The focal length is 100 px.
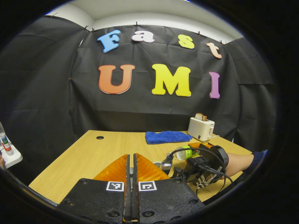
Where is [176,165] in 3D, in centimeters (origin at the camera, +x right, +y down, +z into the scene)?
(13.2, 25.9, 36.4)

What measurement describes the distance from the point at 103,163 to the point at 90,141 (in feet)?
0.805

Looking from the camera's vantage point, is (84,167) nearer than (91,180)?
No

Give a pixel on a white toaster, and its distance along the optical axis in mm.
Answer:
[201,128], 620 mm

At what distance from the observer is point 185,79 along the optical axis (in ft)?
2.558

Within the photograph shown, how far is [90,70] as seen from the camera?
68.5 cm

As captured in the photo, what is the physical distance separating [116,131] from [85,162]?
448 mm

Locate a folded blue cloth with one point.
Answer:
(167,136)

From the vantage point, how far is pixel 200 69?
783 millimetres

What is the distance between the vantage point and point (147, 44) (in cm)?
74.2

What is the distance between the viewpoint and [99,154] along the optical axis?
38.7 cm

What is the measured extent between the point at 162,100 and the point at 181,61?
0.467m

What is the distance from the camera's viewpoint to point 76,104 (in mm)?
680

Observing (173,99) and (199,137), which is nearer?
(199,137)

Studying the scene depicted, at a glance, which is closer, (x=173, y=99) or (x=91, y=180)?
(x=91, y=180)

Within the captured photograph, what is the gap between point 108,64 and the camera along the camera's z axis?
2.373 feet

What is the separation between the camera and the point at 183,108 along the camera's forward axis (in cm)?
79.3

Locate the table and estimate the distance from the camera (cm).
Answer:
(93,152), 38.6 cm

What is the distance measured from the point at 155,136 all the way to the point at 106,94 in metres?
0.514

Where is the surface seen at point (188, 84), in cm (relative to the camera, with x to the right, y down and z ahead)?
(34.5, -26.4, 78.4)

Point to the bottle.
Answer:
(185, 153)
